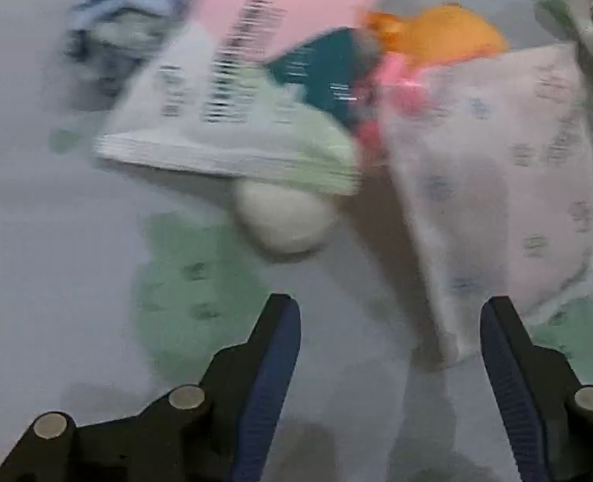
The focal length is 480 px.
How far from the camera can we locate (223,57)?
142 millimetres

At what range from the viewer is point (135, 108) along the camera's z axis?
0.490ft

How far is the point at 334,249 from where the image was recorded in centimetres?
15.0

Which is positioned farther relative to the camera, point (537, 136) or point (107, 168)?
point (107, 168)

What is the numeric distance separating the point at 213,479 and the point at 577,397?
64 millimetres

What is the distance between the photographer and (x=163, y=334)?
0.14 metres

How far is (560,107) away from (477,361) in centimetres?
8.2

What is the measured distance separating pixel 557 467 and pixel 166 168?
13.9 cm

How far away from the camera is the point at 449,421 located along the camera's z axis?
0.427ft

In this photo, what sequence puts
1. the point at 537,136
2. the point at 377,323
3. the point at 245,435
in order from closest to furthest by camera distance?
1. the point at 245,435
2. the point at 537,136
3. the point at 377,323

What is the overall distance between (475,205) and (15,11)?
0.721ft

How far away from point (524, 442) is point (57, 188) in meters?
0.15

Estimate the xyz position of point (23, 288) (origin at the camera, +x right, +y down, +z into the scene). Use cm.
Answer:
(-8.9, 1.8, 13.7)

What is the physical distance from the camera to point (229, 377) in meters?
0.09

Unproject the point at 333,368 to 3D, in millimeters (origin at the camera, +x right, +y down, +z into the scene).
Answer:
(10, 37, 136)

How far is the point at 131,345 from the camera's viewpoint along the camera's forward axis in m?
0.13

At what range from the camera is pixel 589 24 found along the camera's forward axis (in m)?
0.18

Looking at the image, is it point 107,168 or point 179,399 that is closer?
point 179,399

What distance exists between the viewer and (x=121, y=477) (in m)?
0.07

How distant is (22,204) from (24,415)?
0.07 metres

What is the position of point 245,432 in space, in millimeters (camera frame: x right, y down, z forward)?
(-10, 33, 79)

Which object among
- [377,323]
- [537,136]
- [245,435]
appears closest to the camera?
[245,435]

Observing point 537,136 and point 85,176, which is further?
point 85,176
